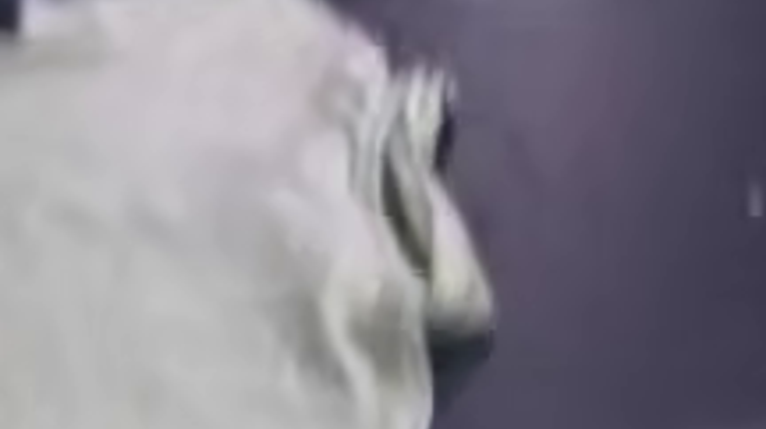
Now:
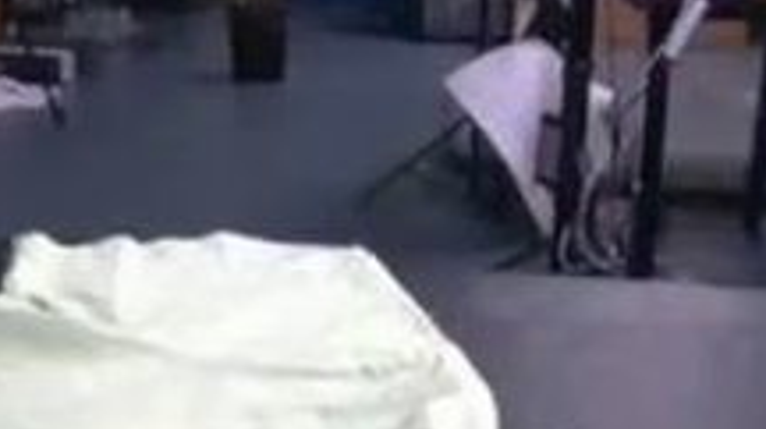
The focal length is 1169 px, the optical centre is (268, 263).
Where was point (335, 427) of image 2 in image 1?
[278, 88]
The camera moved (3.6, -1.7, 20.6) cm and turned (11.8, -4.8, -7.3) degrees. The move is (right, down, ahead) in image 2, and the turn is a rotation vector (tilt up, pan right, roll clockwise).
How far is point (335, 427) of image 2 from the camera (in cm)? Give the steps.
Same point in image 1: (278, 88)
Lens distortion: small
Without the rotation = (278, 88) rotated by (-11.8, 4.8, 7.3) degrees = (383, 338)
Parallax in y = 338 - 427 = -89 px
Pixels from centre = 338 - 263 = 75 px
Depth = (focal length · move down - pixels from centre · move ahead) / parallax = (1169 · (-1.7) - 75 · 20.6) / (-89) = (-1987.3 - 1545) / (-89) = -3532.3 / (-89) = 39.7 cm
